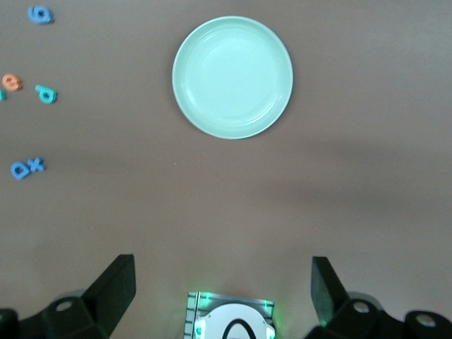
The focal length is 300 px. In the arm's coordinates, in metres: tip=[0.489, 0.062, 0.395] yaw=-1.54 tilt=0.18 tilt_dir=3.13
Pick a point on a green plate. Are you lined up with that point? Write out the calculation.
Green plate: pixel (232, 69)
Spot straight below the gripper: (239, 123)
Offset right in the picture ≈ -0.010 m
Offset up in the picture ≈ 0.092 m
Picture right, in the arm's axes = (cos(yaw), sin(yaw)) = (cos(-1.54), sin(-1.54)) = (0.031, -1.000)
Picture up, in the arm's axes = (-sin(yaw), cos(yaw)) = (1.000, 0.031)
Move = offset right × picture right + offset up × picture up = -0.010 × (0.031, -1.000) + 0.092 × (1.000, 0.031) = (0.092, 0.013) m
Goal = tip + move = (0.489, 0.062) + (0.092, 0.013) = (0.581, 0.075) m
Distance to move = √(0.092² + 0.013²) = 0.093 m
Lined up (within 0.02 m)? 0.093 ≥ 0.02, so no
